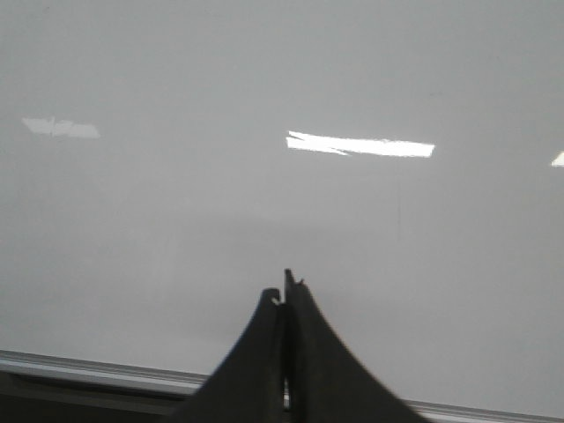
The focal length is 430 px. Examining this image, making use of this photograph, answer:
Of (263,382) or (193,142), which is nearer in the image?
(263,382)

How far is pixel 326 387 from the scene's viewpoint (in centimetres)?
7.0

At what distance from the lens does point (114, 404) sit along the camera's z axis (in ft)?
1.28

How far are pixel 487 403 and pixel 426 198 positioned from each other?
0.17m

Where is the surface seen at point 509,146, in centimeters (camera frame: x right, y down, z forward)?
(18.0, -4.3, 34.2)

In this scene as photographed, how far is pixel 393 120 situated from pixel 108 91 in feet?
0.79

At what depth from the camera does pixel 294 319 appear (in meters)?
0.10

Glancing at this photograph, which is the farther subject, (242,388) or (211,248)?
(211,248)

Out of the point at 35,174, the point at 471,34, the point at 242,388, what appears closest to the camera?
the point at 242,388

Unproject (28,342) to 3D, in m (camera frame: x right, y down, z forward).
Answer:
(-0.224, 0.126, 0.392)

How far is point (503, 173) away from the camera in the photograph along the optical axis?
0.34 metres

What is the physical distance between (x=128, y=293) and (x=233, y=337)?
99mm

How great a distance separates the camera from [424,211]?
350 mm

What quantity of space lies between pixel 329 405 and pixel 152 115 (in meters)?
0.34

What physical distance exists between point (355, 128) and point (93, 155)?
0.22m

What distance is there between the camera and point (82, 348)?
389 mm

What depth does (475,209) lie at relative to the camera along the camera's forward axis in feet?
1.14

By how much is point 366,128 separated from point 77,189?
0.25 m

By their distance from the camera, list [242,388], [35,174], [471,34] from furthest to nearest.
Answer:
[35,174]
[471,34]
[242,388]

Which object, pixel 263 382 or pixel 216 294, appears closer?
pixel 263 382

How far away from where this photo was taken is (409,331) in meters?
0.36

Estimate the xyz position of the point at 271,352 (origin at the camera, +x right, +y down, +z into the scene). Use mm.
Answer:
(-1, 29, 83)

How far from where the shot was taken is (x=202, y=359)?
14.82 inches
